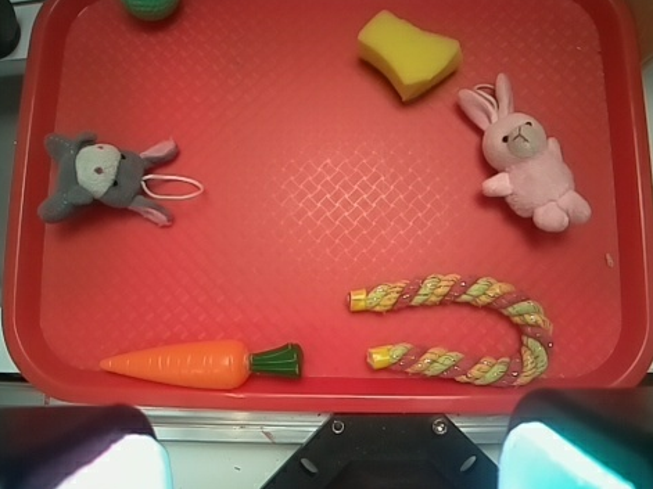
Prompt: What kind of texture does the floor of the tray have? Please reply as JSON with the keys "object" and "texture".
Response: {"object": "tray", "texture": "raised crisscross weave"}

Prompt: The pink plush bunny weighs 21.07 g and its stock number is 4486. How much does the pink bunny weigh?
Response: The pink bunny weighs 21.07 g.

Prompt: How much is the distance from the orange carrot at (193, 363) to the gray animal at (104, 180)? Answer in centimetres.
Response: 12.6 cm

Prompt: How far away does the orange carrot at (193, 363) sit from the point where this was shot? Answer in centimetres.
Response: 28.1 cm

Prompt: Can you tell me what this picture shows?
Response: A gripper's view looks down on a red tray with a gray plush animal, a pink plush bunny, a yellow sponge-like block, a toy carrot, a curved multicolored rope and part of a green ball.

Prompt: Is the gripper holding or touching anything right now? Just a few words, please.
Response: No, nothing

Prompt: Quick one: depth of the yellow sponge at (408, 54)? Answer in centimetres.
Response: 30.3 cm

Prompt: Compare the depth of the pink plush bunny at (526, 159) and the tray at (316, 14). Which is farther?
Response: The tray

